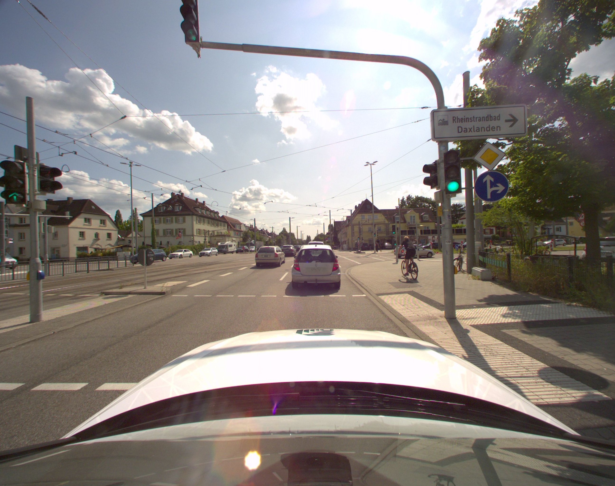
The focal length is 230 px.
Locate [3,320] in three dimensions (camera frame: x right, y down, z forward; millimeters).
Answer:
(-6204, 1572, 4636)

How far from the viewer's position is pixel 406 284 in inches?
322

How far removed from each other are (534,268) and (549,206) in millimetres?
2792

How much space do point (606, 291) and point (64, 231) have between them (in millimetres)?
69171

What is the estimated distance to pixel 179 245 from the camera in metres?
48.0

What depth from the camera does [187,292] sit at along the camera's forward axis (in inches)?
300

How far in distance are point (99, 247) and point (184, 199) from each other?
2170 centimetres

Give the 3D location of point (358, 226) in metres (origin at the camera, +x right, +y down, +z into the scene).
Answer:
(11.45, -3.62, 56.90)

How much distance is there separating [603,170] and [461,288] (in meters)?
5.09

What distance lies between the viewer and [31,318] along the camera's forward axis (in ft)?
16.0

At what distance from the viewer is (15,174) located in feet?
14.6

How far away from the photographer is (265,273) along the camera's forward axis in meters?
12.7

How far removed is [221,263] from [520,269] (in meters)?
20.2

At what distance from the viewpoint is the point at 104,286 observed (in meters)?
9.32

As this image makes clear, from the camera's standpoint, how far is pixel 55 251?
46.0m

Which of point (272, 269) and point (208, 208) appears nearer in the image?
point (272, 269)

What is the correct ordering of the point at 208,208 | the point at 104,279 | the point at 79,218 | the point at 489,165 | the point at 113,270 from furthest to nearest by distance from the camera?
the point at 208,208, the point at 79,218, the point at 113,270, the point at 104,279, the point at 489,165

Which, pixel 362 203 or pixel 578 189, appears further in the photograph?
pixel 362 203

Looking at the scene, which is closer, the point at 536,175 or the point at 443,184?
the point at 443,184

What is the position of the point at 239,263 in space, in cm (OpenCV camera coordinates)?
(-617, 183, 1966)

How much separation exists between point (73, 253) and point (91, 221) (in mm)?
7649

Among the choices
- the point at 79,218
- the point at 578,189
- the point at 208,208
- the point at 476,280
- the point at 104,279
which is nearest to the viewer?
the point at 578,189

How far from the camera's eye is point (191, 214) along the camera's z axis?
57370 millimetres
